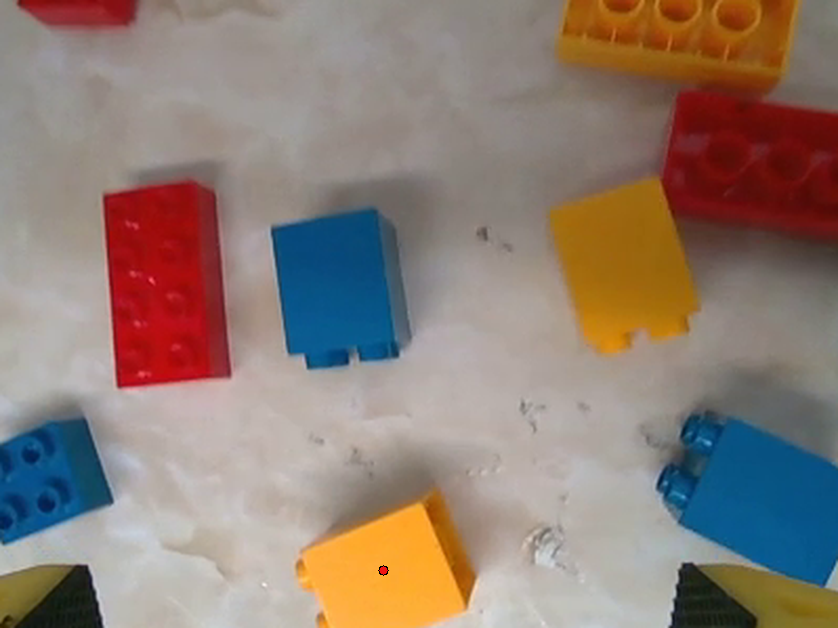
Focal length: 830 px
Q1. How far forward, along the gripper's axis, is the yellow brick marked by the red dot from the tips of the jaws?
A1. 103 mm.

